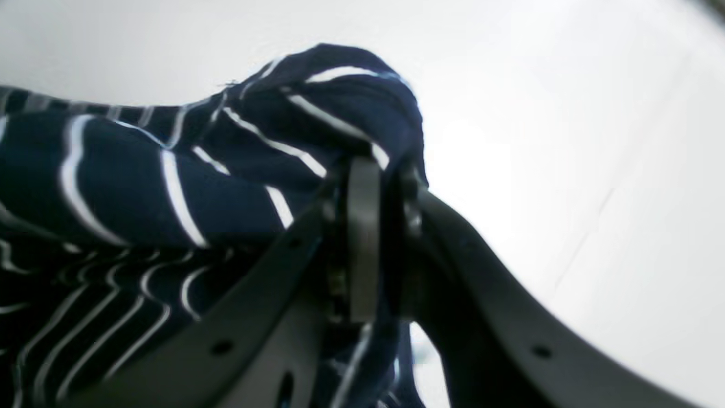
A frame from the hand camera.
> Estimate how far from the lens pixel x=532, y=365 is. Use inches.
2.0
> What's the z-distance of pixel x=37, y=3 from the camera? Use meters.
0.239
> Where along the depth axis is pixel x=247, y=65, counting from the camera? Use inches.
9.8
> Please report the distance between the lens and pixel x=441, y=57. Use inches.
10.6
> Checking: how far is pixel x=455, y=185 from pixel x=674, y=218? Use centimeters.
18.2
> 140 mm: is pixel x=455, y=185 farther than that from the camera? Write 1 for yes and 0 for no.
1
